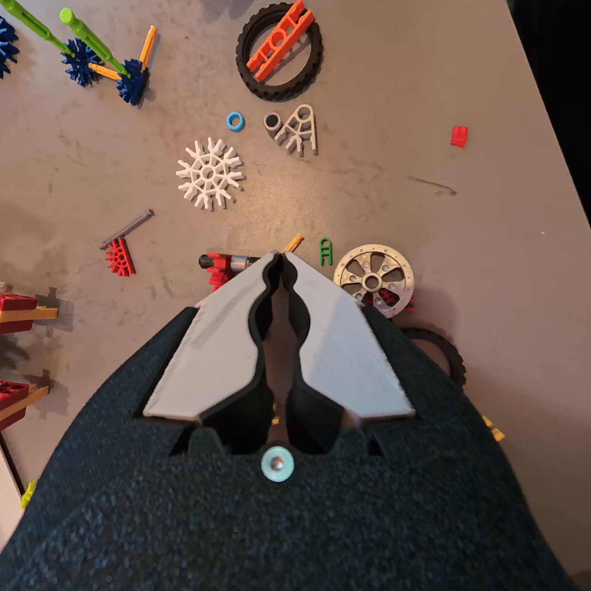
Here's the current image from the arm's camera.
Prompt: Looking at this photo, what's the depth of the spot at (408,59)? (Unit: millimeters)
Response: 138 millimeters

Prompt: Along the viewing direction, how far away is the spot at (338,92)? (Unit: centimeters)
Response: 14.3 centimeters

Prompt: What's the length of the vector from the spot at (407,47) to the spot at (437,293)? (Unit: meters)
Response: 0.123 meters

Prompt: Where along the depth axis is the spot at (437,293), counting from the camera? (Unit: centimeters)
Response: 14.7 centimeters

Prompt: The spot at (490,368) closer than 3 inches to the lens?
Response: no

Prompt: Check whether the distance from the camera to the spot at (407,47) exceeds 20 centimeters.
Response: no

